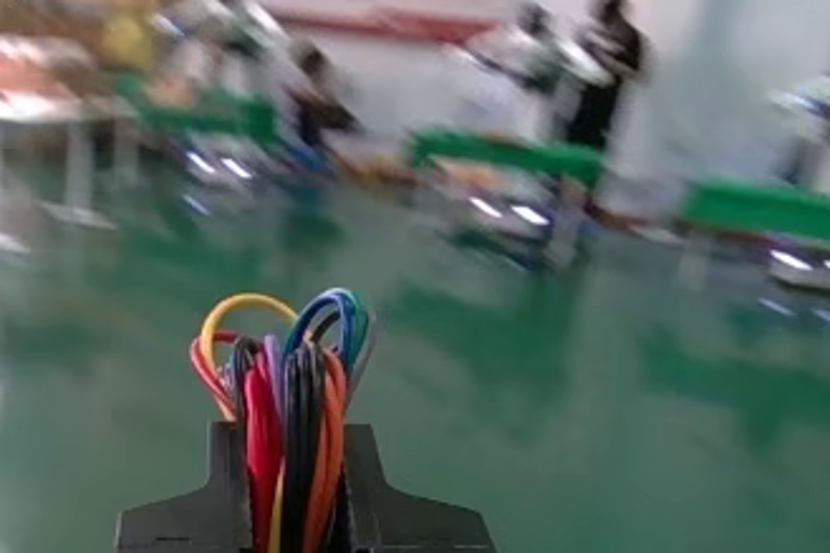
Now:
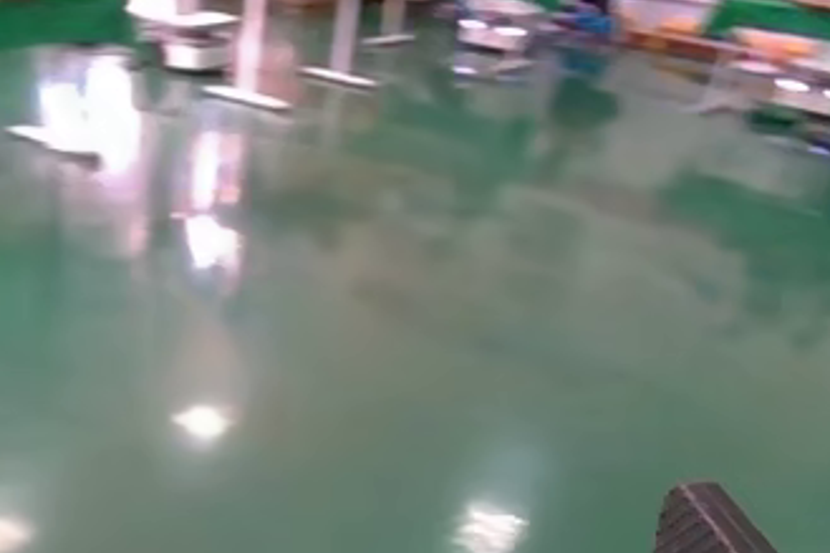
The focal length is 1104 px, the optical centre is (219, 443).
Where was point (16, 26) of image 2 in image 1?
out of view
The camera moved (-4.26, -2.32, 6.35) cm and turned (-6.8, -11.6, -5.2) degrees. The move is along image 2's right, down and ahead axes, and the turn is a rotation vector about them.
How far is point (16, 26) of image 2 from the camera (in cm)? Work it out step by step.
In image 1: out of view, so can't triangulate
Depth: about 348.9 cm
